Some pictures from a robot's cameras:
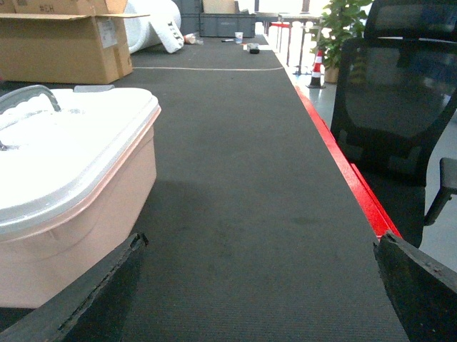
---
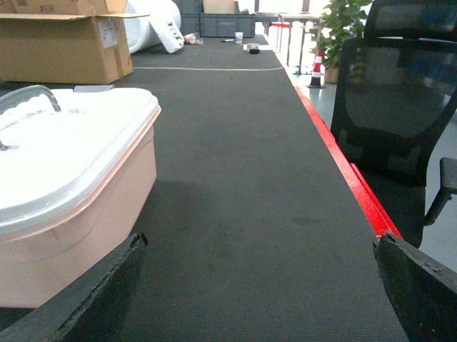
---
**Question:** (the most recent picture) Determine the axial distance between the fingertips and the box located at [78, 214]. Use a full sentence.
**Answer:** The box located at [78, 214] lies ahead of the gripper tips, along the gripper axis, by 4.3 inches.

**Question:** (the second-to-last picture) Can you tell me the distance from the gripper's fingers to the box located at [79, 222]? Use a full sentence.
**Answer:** The separation between the fingertips and the box located at [79, 222] measures 8.3 inches.

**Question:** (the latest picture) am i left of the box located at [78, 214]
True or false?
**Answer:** False.

